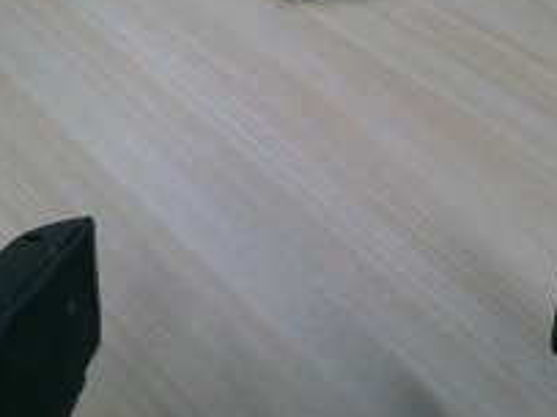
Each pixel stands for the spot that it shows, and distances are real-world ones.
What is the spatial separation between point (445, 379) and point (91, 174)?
9.3 cm

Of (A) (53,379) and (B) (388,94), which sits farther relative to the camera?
(B) (388,94)

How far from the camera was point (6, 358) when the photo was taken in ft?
0.216

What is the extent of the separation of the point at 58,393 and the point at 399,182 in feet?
0.324

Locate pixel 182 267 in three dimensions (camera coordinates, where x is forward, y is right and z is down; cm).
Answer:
(13.3, -2.1, 1.3)

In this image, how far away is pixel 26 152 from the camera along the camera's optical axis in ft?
0.472

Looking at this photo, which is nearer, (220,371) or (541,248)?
(220,371)

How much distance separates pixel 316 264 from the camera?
0.137 meters

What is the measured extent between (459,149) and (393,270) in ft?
0.138

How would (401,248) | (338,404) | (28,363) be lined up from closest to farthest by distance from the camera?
(28,363)
(338,404)
(401,248)

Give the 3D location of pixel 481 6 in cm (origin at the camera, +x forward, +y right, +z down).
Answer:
(19.0, 6.5, -6.4)

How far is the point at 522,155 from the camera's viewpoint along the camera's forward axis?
0.160 metres

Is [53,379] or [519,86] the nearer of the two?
[53,379]

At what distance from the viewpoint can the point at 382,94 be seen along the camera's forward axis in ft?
0.544

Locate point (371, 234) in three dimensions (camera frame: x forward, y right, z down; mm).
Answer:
(142, 22, 6)

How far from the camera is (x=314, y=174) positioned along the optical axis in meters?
0.149

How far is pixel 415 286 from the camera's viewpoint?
5.38 inches

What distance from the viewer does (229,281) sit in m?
0.132

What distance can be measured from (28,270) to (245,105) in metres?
0.094

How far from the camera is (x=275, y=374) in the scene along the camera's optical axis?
123 millimetres

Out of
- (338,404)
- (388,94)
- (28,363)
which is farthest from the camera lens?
(388,94)

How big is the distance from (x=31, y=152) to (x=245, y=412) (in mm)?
81

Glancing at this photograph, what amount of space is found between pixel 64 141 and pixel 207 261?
49mm
